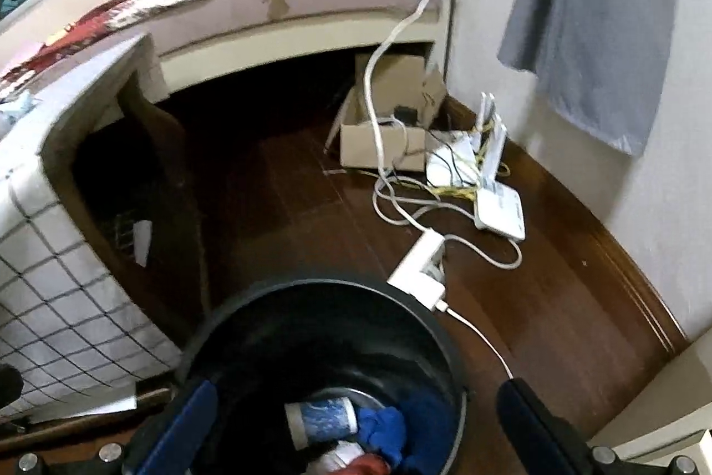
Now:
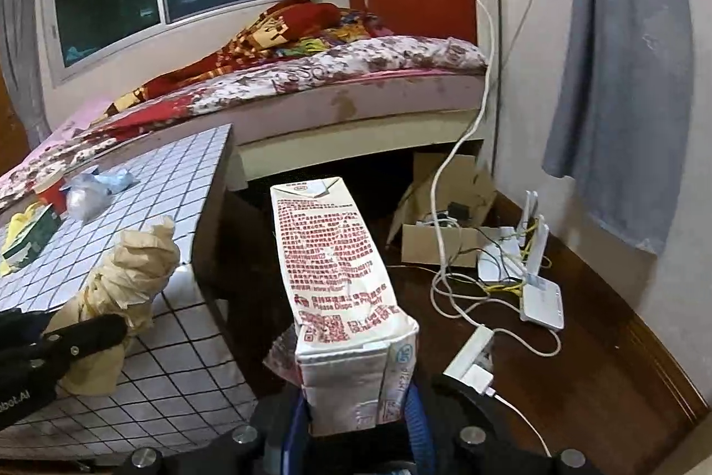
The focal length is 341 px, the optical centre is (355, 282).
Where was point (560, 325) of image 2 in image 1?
[520, 235]
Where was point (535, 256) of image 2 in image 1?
[491, 159]
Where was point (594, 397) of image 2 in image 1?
[561, 316]
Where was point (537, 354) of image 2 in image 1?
[494, 265]
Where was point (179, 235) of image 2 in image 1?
[41, 131]
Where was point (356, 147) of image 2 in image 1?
[290, 48]
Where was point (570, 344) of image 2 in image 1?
[532, 257]
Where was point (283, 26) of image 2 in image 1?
out of view
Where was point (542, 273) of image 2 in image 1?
[499, 179]
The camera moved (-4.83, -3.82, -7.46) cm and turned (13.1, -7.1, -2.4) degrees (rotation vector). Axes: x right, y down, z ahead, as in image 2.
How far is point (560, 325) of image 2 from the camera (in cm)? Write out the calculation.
Same point in image 1: (520, 235)
Lens distortion: too large to triangulate
Depth by eye ≈ 66.7 cm
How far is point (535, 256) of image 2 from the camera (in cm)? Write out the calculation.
Same point in image 1: (491, 159)
Lens distortion: too large to triangulate
Depth by eye ≈ 74.8 cm
